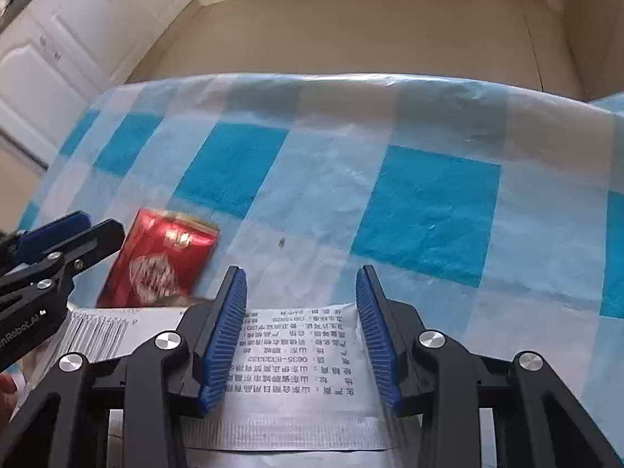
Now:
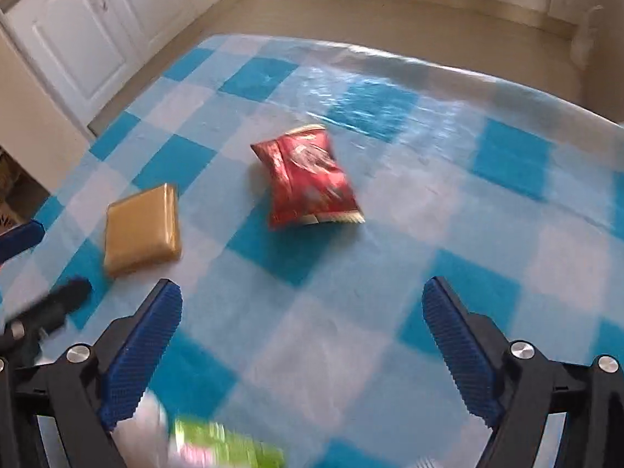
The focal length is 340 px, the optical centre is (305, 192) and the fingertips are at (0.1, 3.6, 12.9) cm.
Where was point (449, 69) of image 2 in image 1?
[338, 80]
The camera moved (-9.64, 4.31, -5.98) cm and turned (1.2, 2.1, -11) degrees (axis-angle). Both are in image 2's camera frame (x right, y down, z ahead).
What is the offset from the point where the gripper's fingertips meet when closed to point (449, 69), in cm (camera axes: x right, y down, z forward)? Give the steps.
In image 1: (338, 80)
Lens distortion: too large to triangulate
Estimated depth ≈ 24.2 cm
Right of the camera ≈ 11.5 cm
Down from the camera ≈ -9.8 cm
Offset = (right, down, depth) - fingertips = (11.5, -9.8, 24.2) - (0.1, 3.6, 12.9) = (11.4, -13.4, 11.3) cm
If I closed now, would that point be between the fingertips? no
